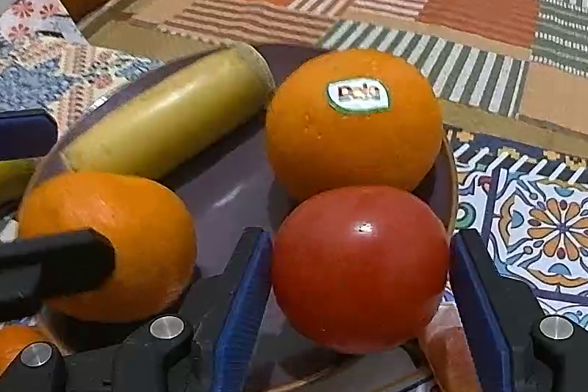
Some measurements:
Before I pick it up, is the red tomato wider than 57 millimetres? (Y/N) Answer: N
Give me the depth of the red tomato. (in mm) Answer: ~100 millimetres
Let me check the distance from the dark purple plate seen at (229,189) to the red tomato seen at (360,259). (in mm) Answer: ~113 millimetres
Estimate the camera's range to the dark purple plate. (in mm) Answer: ~197 millimetres
